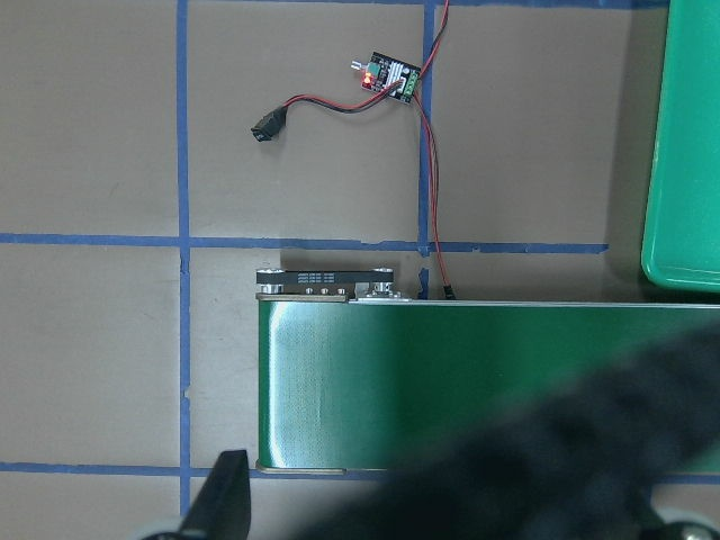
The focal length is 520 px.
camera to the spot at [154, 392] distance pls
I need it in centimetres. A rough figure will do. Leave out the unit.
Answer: 53
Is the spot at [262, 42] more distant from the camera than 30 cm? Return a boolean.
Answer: True
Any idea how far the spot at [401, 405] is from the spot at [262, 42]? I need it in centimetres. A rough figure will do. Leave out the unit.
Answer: 37
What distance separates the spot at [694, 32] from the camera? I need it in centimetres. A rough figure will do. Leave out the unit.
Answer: 50
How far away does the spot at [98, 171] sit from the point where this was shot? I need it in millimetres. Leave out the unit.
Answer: 518
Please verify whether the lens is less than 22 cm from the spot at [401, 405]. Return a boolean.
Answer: False
